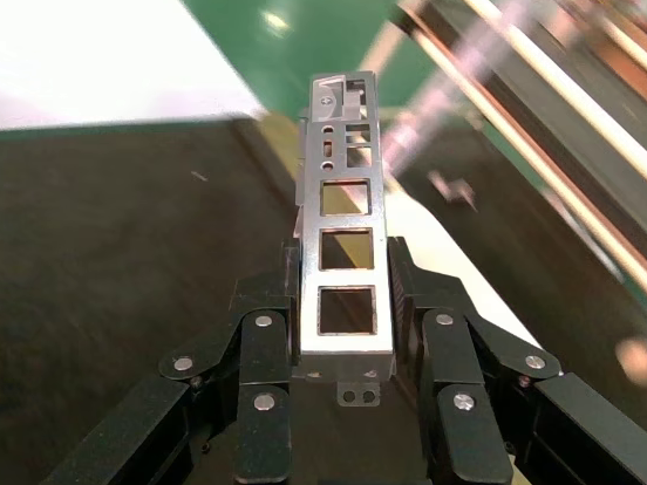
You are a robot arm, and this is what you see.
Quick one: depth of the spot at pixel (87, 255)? 289 mm
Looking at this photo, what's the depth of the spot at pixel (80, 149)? 330 mm
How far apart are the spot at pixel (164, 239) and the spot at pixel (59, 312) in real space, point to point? 78 mm
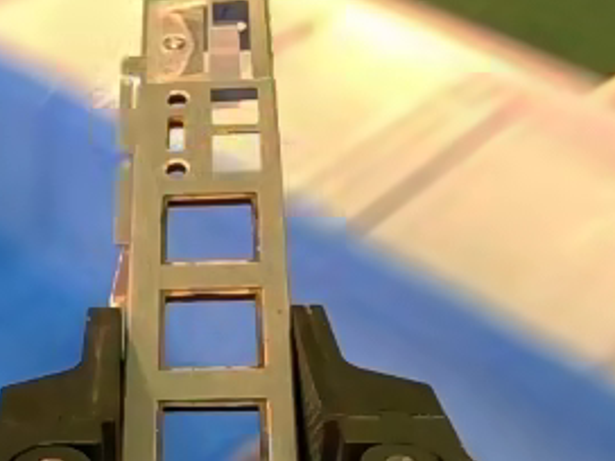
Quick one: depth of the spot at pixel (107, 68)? 479 mm
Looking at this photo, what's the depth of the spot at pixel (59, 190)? 340 mm
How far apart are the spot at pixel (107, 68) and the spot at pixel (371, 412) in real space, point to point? 376 mm
